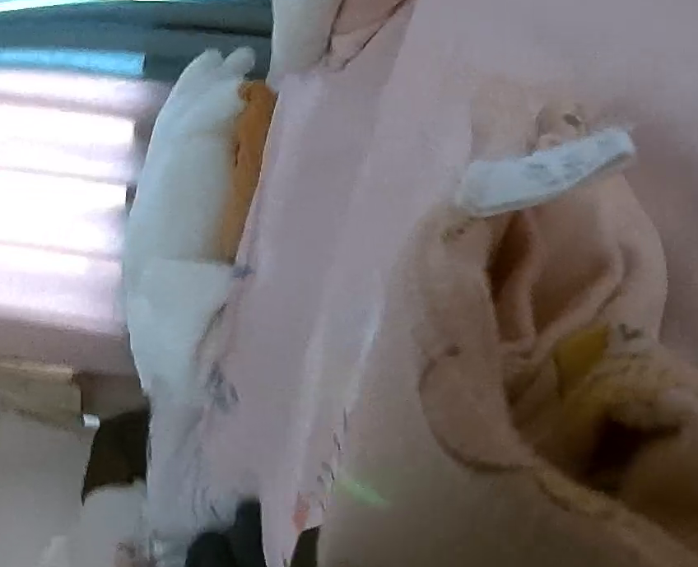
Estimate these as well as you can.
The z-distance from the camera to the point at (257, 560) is 64.7 cm.
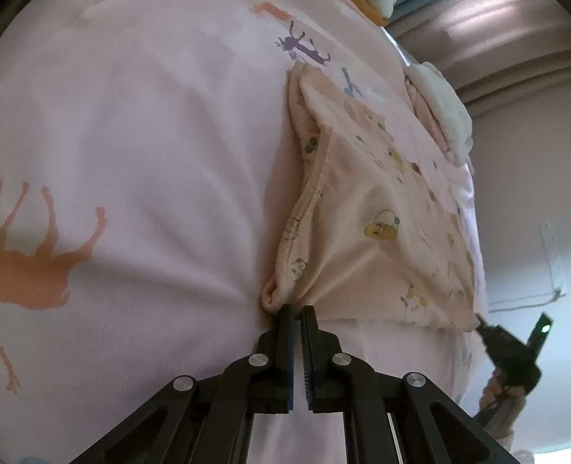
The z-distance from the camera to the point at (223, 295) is 9.1 cm.
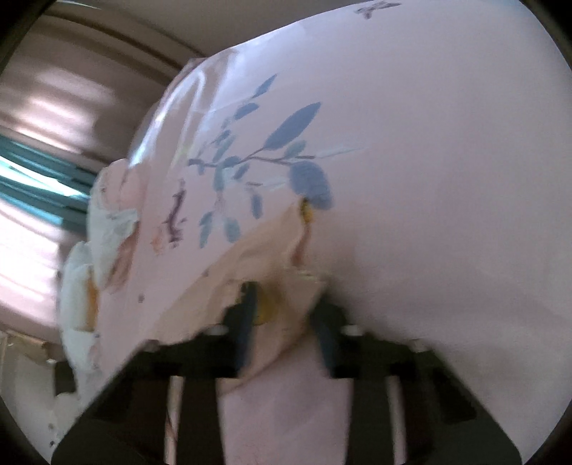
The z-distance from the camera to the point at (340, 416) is 8.1 cm.
